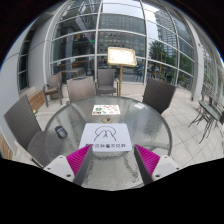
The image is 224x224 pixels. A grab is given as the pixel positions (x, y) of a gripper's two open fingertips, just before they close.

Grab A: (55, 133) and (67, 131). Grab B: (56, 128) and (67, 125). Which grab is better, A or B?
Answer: A

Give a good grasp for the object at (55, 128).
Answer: [[55, 135], [65, 129]]

